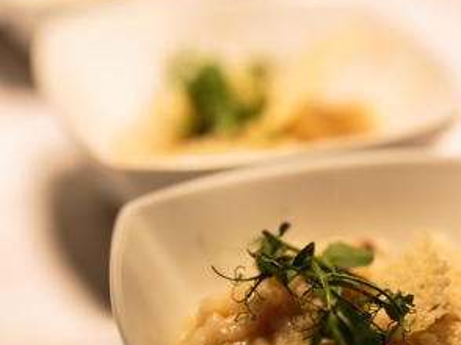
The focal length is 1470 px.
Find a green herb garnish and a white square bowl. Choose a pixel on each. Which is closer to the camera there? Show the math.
Green herb garnish: at (330, 297), depth ≈ 40.4 cm
White square bowl: at (226, 29), depth ≈ 66.1 cm
Comparison: 40.4 < 66.1
Closer: green herb garnish
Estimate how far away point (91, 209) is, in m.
0.56
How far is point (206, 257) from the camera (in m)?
0.47
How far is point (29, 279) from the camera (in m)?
0.51
